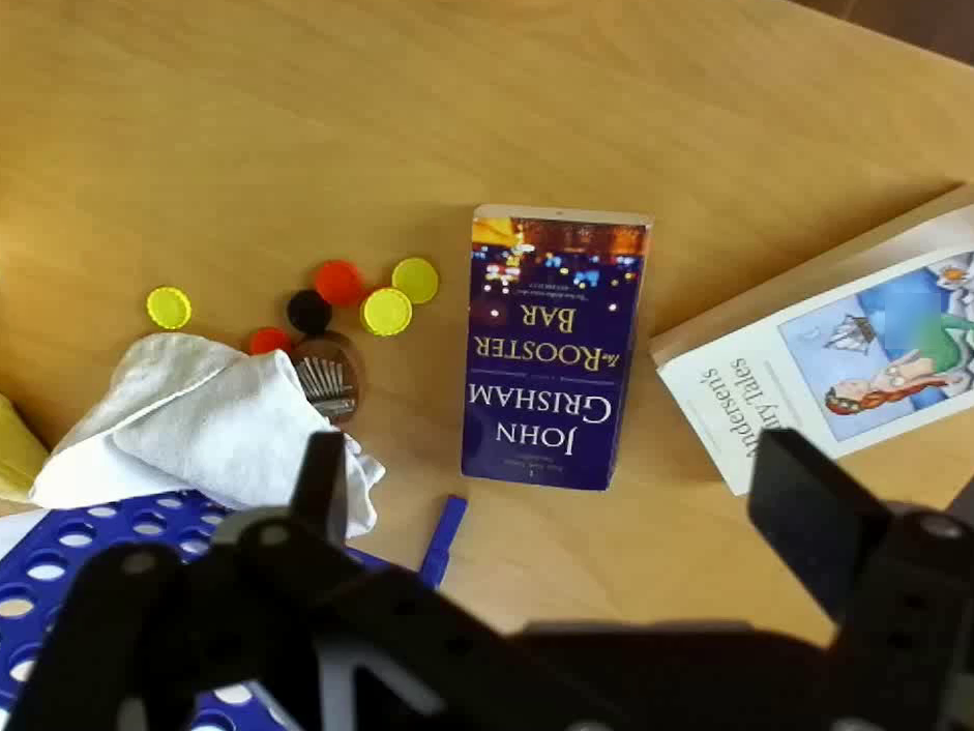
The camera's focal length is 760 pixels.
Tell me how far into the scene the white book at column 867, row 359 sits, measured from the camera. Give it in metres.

0.454 m

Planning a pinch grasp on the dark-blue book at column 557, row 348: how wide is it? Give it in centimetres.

10.5 cm

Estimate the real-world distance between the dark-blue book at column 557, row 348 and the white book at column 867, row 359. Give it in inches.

7.2 in

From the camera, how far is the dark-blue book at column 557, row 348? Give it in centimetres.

49.1 cm

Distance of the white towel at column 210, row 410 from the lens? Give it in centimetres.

50.8 cm

